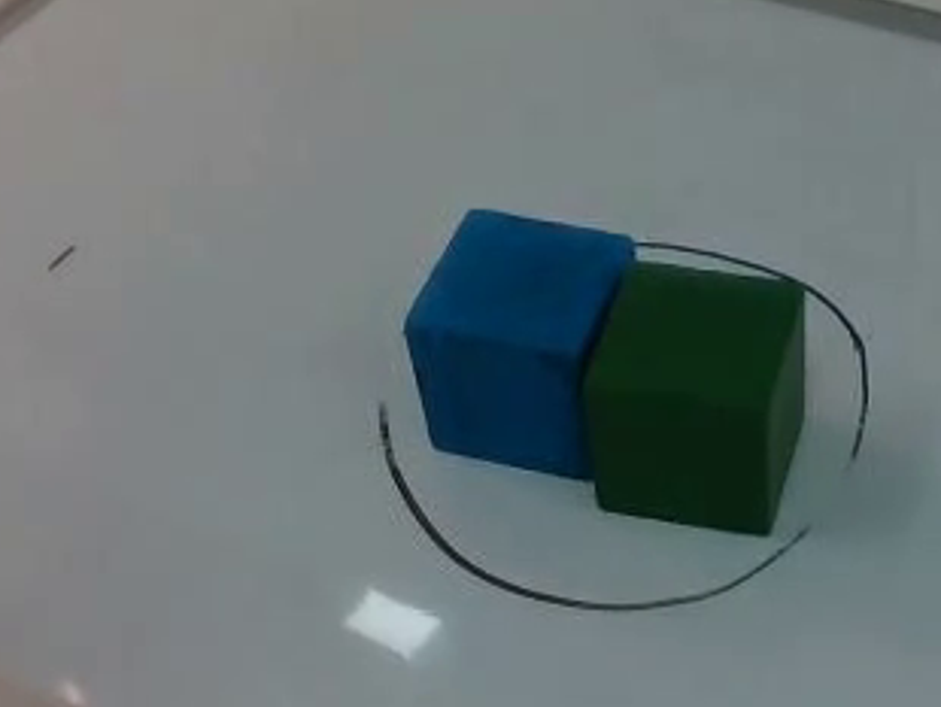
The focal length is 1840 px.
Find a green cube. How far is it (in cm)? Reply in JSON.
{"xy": [693, 386], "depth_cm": 46.4}
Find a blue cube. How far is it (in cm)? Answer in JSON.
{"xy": [505, 320], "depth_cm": 48.4}
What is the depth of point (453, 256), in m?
0.502
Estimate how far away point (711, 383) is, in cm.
46.5
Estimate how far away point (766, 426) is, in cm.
46.4
